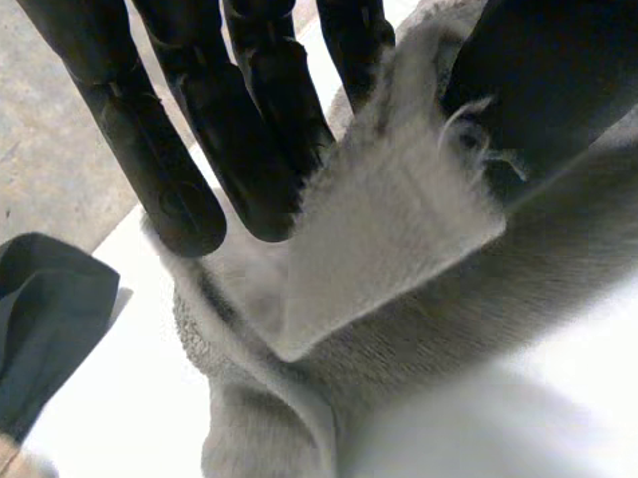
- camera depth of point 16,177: 60.2 cm.
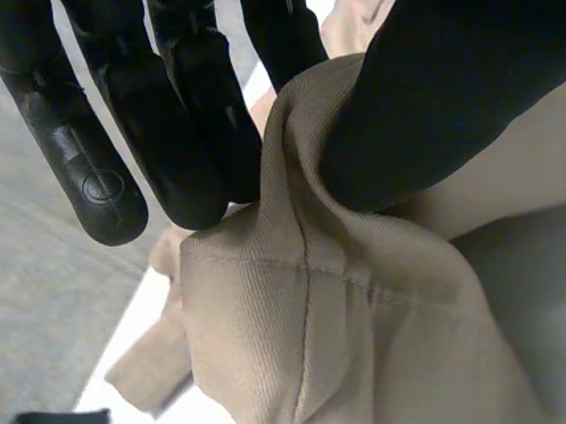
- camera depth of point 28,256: 62.5 cm.
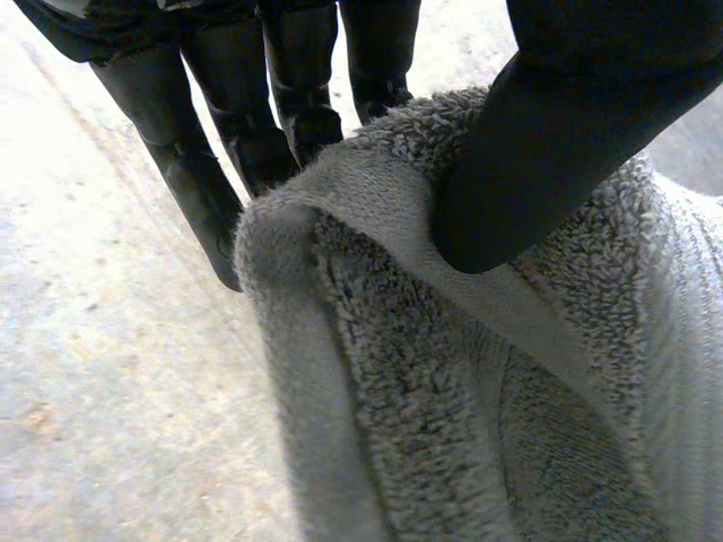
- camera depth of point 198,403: 58.2 cm.
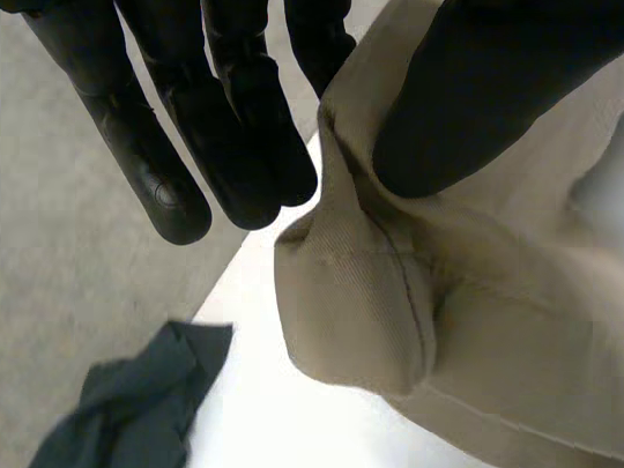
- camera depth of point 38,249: 66.4 cm.
